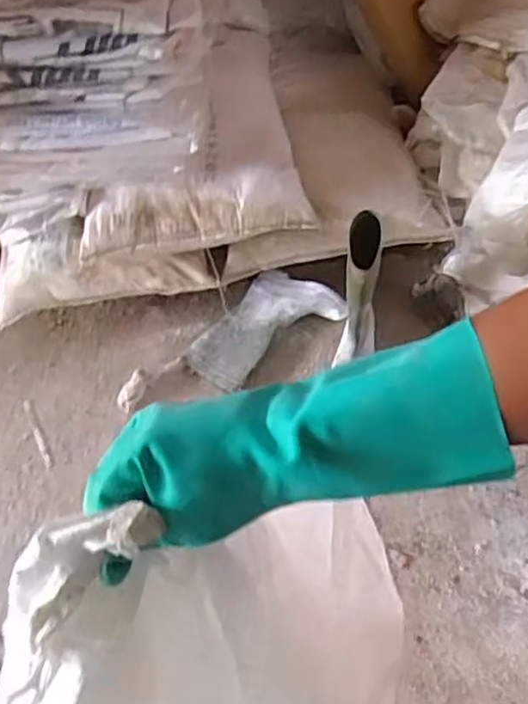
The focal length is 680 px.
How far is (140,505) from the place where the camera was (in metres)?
0.38

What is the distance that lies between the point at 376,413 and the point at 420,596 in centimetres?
108.0

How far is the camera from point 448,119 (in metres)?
1.67

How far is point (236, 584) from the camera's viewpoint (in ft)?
1.51

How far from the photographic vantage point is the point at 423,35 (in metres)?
1.73

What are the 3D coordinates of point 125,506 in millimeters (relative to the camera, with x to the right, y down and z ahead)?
(-76, 85, 379)

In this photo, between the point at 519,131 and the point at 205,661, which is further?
the point at 519,131

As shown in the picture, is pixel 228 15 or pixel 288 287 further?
pixel 228 15

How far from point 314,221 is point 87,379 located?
67.1 cm

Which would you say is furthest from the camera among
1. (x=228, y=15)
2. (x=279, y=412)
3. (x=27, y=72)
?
(x=228, y=15)

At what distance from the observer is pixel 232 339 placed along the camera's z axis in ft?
5.52

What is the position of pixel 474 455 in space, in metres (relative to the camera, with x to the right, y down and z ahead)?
(0.109, 0.053, 0.357)

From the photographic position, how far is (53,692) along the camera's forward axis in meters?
0.45

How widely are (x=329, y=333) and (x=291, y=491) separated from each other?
1.32 m

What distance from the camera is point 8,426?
63.82 inches

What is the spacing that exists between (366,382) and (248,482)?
0.277 feet

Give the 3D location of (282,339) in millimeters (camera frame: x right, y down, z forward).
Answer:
(45, -32, 1650)

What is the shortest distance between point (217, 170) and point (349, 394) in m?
1.31

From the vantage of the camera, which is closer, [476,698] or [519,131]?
[476,698]

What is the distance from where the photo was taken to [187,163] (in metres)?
1.53

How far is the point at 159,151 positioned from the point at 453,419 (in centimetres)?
128.5

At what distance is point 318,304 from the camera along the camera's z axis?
5.366ft

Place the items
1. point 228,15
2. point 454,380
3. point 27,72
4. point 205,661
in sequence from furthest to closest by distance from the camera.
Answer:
1. point 228,15
2. point 27,72
3. point 205,661
4. point 454,380
